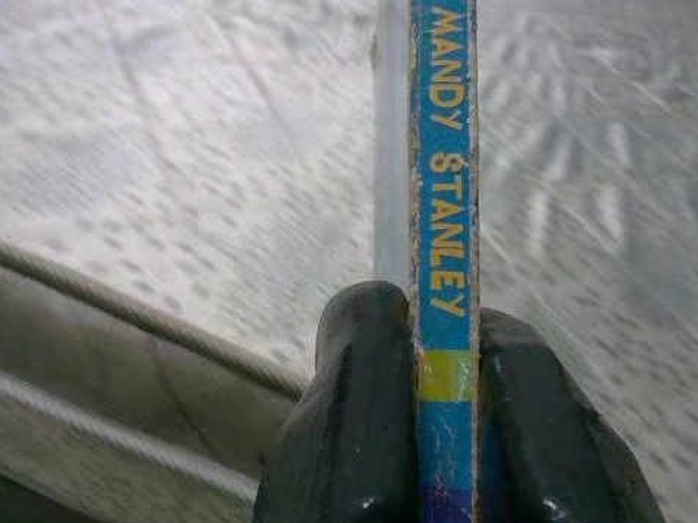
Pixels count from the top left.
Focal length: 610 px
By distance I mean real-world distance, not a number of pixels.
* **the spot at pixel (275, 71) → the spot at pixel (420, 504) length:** 19.8 inches
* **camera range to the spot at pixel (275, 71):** 20.7 inches
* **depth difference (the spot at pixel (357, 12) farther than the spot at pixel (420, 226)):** 23.2 inches
